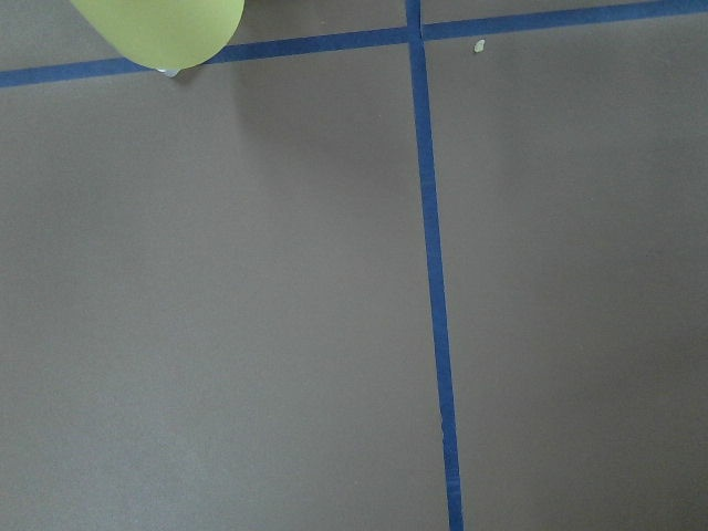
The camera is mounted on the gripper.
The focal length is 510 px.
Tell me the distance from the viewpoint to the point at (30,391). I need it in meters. About 0.351 m.
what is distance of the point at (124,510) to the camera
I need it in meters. About 0.361 m.
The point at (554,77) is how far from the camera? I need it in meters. About 0.324 m.
